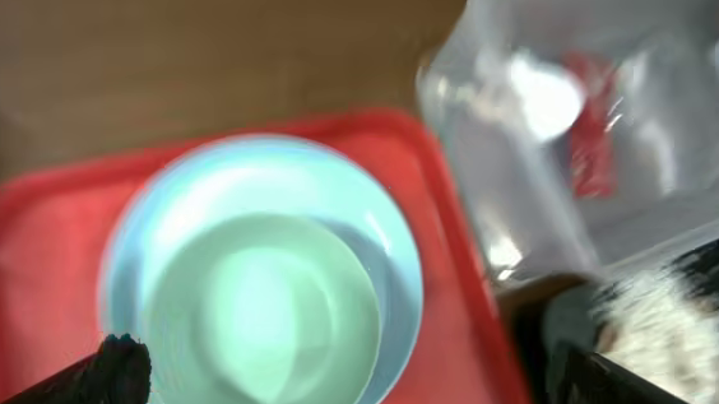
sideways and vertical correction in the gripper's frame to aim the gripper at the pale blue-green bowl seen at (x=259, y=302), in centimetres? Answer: left by 5.5 centimetres, down by 9.0 centimetres
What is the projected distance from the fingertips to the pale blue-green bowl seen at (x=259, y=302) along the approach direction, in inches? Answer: 5.4 inches
